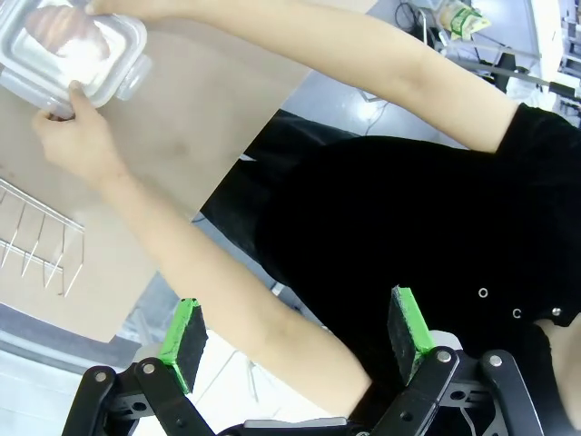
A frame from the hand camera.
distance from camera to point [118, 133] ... 437 millimeters.
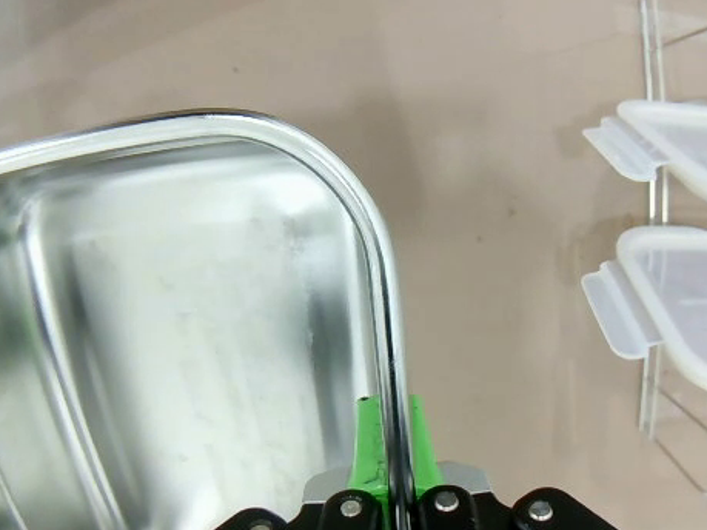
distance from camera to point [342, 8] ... 325 millimeters.
